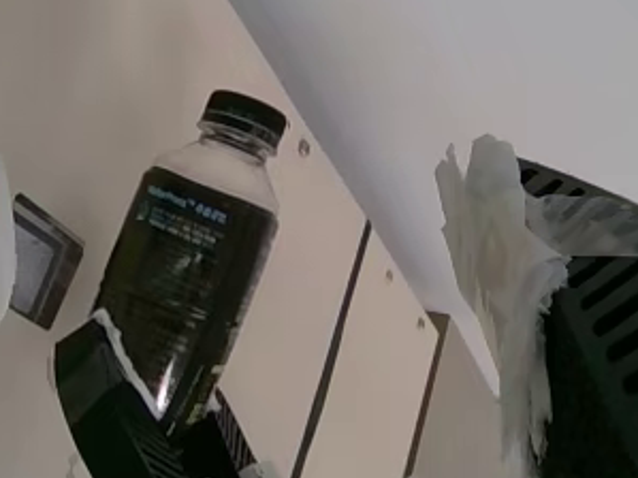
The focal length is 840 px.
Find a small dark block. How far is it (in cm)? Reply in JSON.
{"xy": [41, 263], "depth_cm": 44.0}
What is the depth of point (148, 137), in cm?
51.2
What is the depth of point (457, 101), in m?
0.655
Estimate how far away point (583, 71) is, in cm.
58.1
